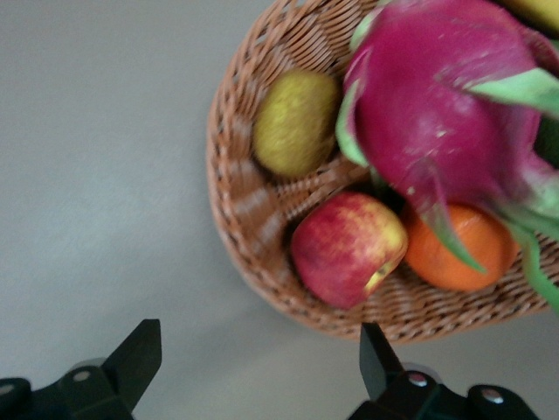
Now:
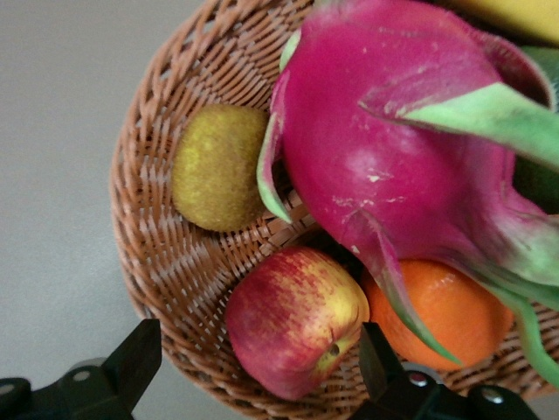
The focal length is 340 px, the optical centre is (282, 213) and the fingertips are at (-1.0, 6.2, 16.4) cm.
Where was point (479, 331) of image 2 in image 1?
[493, 259]
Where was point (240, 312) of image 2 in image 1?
[311, 238]
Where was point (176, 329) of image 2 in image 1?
[253, 250]
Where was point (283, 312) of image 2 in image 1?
[350, 238]
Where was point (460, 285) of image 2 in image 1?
[483, 224]
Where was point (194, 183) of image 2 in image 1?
[280, 133]
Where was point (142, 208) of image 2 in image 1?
[232, 152]
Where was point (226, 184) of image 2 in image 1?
[306, 135]
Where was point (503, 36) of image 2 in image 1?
[540, 31]
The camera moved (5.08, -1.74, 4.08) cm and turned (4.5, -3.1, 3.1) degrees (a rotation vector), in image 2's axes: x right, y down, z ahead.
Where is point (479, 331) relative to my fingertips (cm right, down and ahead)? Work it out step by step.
Same point in image 1: (493, 259)
Lens distortion: small
With the camera's turn undone = (493, 259) rotated by (-4.5, 3.1, -3.1) degrees = (525, 276)
Shift in y = 276 - 331 = -55 px
Pixels from centre = 276 - 213 = 63 px
Depth = (focal length × move down - pixels from centre × move ahead) / shift = (340 × (-1.74) - 63 × 4.08) / (-55) = (-591.6 - 257.04) / (-55) = -848.64 / (-55) = 15.4 cm
Right of the camera = (x - centre x) × depth / focal length = (479 - 282) × 15.4 / 340 = 8.9 cm
Down from the camera = (y - centre y) × depth / focal length = (331 - 213) × 15.4 / 340 = 5.3 cm
Offset = (right, down, depth) - fingertips = (8.9, 5.3, 15.4) - (-1.0, 6.2, 16.4) = (9.9, -0.9, -1.0) cm
If I closed now, would that point be between the fingertips? no
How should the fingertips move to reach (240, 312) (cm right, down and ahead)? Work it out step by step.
Same point in image 1: (311, 238)
Lens distortion: small
With the camera's turn undone = (311, 238) rotated by (-4.5, 3.1, -3.1) degrees = (332, 263)
Shift in x = 332 - 240 = 92 px
Pixels from centre = 332 - 282 = 50 px
Depth = (focal length × move right - pixels from centre × move ahead) / shift = (340 × 5.08 - 50 × 4.08) / 92 = (1727.2 - 204) / 92 = 1523.2 / 92 = 16.6 cm
Right of the camera = (x - centre x) × depth / focal length = (240 - 282) × 16.6 / 340 = -2.1 cm
Down from the camera = (y - centre y) × depth / focal length = (312 - 213) × 16.6 / 340 = 4.8 cm
Offset = (right, down, depth) - fingertips = (-2.1, 4.8, 16.6) - (-1.0, 6.2, 16.4) = (-1.1, -1.4, 0.2) cm
If I closed now, would that point be between the fingertips? maybe
